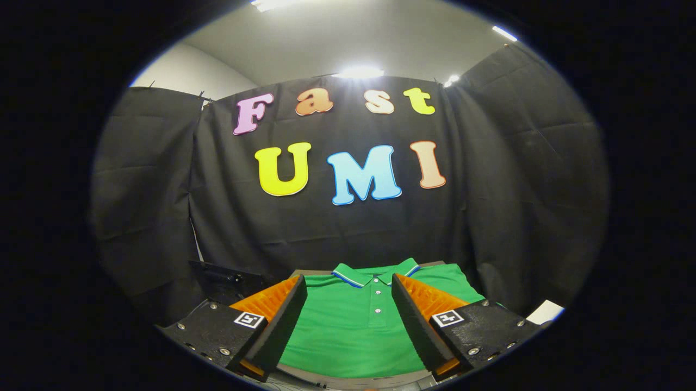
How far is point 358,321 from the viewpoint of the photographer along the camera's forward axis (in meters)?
0.213

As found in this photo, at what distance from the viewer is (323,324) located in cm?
20.7

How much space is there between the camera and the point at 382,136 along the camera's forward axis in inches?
35.07

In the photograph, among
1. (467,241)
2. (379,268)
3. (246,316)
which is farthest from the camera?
(467,241)

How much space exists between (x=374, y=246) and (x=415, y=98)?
1061 mm

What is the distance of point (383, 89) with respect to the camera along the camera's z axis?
0.911 m

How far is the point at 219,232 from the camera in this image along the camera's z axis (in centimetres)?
78.8

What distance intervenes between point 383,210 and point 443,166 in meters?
0.436

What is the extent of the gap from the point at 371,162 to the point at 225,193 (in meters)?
0.831

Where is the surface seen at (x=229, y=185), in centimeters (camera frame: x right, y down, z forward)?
(-69.2, -10.7, 82.4)

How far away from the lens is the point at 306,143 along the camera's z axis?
2.993 ft

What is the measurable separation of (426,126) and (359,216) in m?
0.703

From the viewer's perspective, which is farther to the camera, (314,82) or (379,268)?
(314,82)

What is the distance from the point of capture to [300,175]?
90.6 cm

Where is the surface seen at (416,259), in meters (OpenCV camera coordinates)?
(0.349, 0.357, 0.881)

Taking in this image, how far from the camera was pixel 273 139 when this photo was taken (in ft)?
2.947

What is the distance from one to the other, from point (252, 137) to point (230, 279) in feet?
2.923

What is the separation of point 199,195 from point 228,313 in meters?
1.078

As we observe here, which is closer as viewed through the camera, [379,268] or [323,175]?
[379,268]

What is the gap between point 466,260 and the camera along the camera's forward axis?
2.770 ft

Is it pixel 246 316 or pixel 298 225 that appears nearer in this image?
pixel 246 316

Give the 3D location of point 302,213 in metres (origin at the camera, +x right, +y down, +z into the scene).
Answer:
(-0.259, 0.062, 0.897)

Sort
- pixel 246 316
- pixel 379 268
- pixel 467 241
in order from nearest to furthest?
pixel 246 316
pixel 379 268
pixel 467 241
